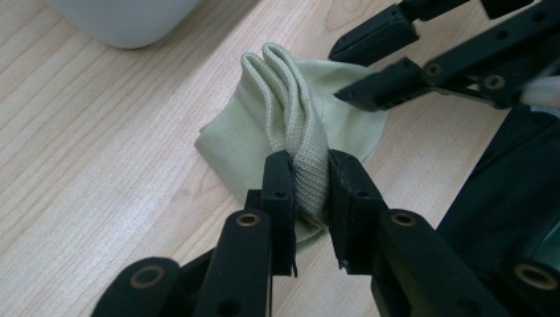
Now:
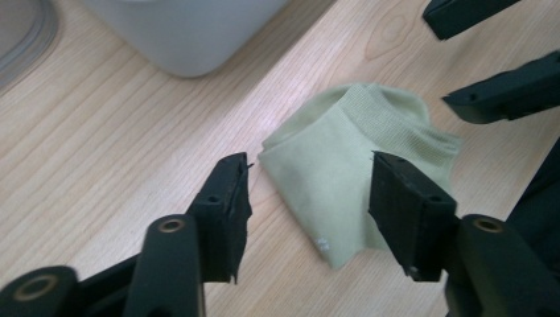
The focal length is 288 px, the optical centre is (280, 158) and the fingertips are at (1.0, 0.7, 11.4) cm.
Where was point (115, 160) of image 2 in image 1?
[46, 144]
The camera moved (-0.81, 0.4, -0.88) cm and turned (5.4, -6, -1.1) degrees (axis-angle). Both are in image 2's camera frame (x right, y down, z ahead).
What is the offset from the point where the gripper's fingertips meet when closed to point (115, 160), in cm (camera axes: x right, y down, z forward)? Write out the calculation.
Match in image 1: (46, 144)
Lens distortion: small
With the camera's turn undone = (46, 144) rotated by (-5.4, 6, 1.1) degrees = (92, 167)
Disparity in x = 92 - 115 = -23 px
Pixels from centre = 92 - 280 = -188 px
Depth = (focal length * move right - pixels from centre * move ahead) / disparity = (288 * (-0.81) - (-188) * (-0.88)) / (-23) = (-233.28 - 165.44) / (-23) = -398.72 / (-23) = 17.3 cm
Right of the camera = (x - centre x) * depth / focal length = (115 - 280) * 17.3 / 288 = -9.9 cm
Down from the camera = (y - centre y) * depth / focal length = (160 - 158) * 17.3 / 288 = 0.1 cm
From the fingertips = (right, down, depth) - fingertips = (-9.9, 0.1, 17.3) - (1.0, 0.7, 11.4) = (-10.9, -0.6, 5.9) cm
Between the fingers? no
